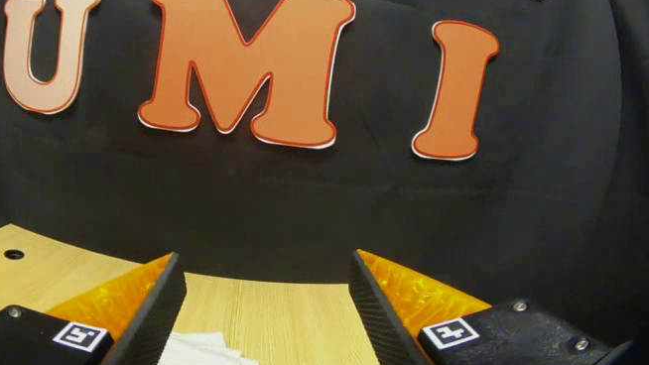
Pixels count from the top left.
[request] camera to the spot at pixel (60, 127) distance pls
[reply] The distance between the lens and the spot at pixel (60, 127) is 20.9 inches.
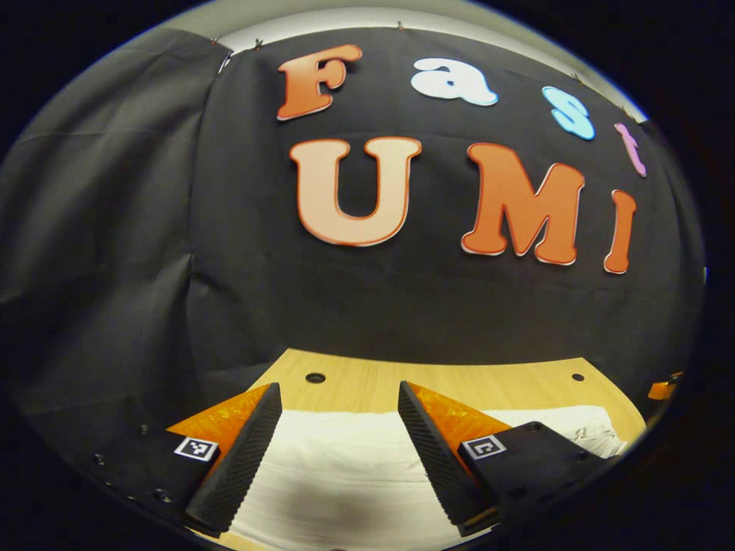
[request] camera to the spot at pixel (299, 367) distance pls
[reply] The distance between the lens and the spot at pixel (299, 367) is 24.5 inches.
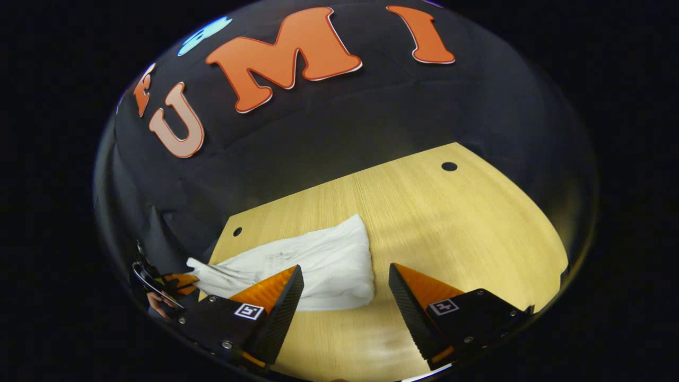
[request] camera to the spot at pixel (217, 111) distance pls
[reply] The distance between the lens and the spot at pixel (217, 111) is 15.0 inches.
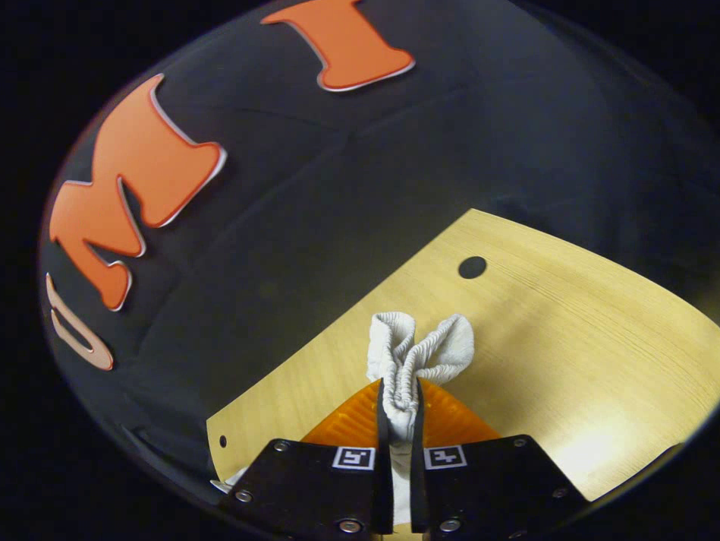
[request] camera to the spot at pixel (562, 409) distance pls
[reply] The distance between the lens and the spot at pixel (562, 409) is 5.7 inches.
